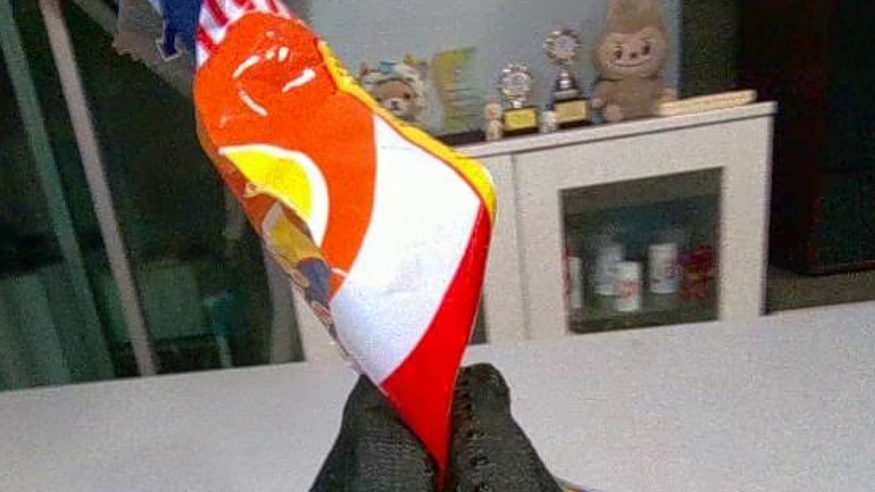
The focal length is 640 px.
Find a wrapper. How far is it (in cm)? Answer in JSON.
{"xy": [372, 213], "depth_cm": 8.2}
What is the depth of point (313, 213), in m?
0.084
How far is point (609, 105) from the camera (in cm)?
111.7
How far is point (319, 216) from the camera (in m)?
0.083
